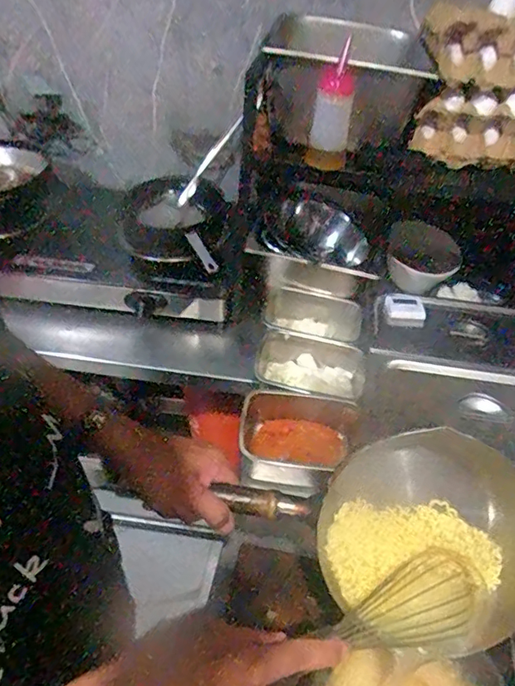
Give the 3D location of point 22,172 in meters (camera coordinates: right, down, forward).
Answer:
(-0.534, -0.387, 1.144)

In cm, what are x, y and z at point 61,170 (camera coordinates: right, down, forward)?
(-48.4, -42.6, 124.9)

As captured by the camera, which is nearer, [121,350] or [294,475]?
[294,475]

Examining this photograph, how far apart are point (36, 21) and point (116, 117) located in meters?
0.236

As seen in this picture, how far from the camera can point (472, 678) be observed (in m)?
0.506

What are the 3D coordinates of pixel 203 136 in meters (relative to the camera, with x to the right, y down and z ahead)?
(-0.121, -0.466, 1.141)

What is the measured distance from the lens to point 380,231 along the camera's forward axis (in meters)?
1.084

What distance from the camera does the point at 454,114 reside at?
77.6 cm

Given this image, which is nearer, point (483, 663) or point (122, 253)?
point (483, 663)

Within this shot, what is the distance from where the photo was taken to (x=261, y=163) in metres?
1.082

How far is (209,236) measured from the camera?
3.482 feet

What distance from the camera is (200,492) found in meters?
0.458

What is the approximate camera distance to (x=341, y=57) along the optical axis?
708 mm

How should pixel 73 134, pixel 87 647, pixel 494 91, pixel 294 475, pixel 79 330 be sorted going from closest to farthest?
pixel 87 647
pixel 294 475
pixel 494 91
pixel 79 330
pixel 73 134

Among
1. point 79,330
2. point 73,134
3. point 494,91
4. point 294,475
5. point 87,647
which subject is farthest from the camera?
point 73,134

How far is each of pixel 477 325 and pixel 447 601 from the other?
0.495 m

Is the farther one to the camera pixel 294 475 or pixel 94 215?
pixel 94 215

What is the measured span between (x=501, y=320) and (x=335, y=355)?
0.277m

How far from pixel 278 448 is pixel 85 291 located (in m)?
0.504

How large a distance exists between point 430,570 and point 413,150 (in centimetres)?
69.8

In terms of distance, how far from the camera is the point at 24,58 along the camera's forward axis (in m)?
1.127

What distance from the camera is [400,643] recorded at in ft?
1.463

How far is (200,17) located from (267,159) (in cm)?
30.6
